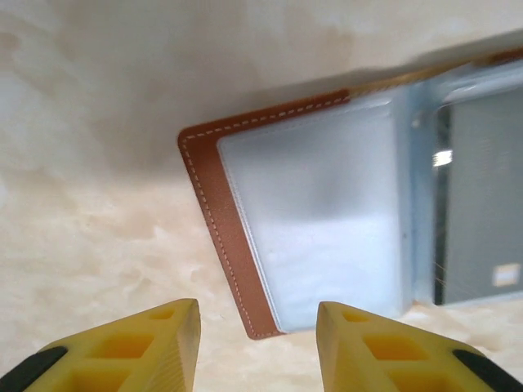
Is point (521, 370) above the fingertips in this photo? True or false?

false

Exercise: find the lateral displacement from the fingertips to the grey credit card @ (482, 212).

right by 3.1 inches

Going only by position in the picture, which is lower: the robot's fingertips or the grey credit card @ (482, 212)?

the robot's fingertips

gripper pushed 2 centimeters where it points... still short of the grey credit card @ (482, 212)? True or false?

true

